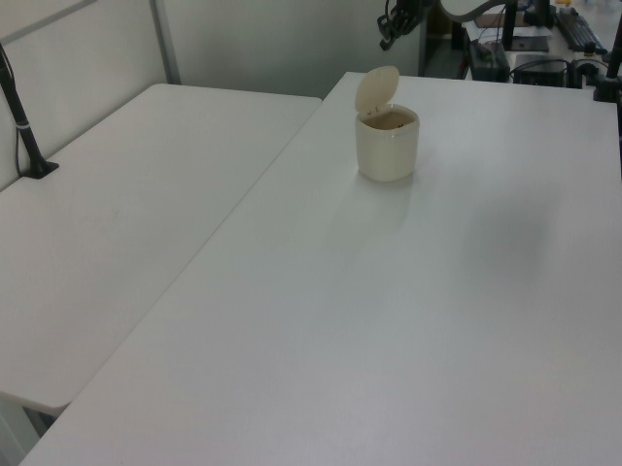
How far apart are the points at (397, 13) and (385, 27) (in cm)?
3.6
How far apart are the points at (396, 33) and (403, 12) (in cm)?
6.7
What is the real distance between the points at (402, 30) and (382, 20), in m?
0.069
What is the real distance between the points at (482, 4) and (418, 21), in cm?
29.2
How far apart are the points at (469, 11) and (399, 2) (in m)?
0.216
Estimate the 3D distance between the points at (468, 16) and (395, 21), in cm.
22.7
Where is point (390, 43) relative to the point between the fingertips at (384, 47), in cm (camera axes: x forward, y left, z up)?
-2.8, -0.9, 0.0
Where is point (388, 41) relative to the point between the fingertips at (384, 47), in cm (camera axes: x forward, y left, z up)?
-3.2, -0.4, 0.3
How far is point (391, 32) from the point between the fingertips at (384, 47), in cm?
5.0
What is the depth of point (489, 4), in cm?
98.6
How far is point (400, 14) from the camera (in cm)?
119.7
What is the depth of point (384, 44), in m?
1.291
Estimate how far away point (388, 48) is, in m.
1.304
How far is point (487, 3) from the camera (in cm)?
98.6
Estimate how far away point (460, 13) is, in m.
1.013
